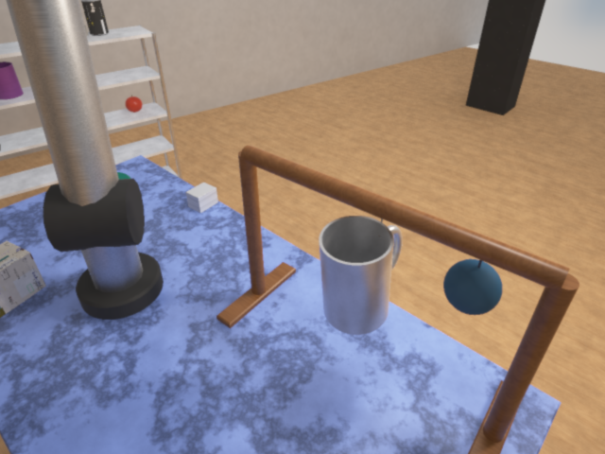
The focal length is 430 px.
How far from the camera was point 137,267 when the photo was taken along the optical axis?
2.293ft

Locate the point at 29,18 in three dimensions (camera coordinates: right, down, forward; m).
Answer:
(-0.310, -0.237, 0.484)

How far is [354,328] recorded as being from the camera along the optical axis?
49.8cm

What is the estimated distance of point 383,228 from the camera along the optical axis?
476 millimetres

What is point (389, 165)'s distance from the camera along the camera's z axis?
2452 mm

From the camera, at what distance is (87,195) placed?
58.9cm

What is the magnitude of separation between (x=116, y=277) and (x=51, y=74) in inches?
12.03

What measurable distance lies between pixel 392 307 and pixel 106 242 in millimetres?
447

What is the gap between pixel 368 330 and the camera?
0.50 meters

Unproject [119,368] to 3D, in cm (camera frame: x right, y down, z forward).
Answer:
(-25.7, 19.8, 61.9)

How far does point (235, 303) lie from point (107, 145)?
0.996 feet

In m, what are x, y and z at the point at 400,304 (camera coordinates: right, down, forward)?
(0.362, 0.284, 1.611)

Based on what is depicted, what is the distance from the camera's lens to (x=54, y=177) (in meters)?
1.70

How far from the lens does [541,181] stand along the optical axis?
7.566 feet

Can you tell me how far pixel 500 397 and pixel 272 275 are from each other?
0.39 m

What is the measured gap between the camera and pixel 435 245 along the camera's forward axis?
6.167 feet

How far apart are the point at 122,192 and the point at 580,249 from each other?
1919mm
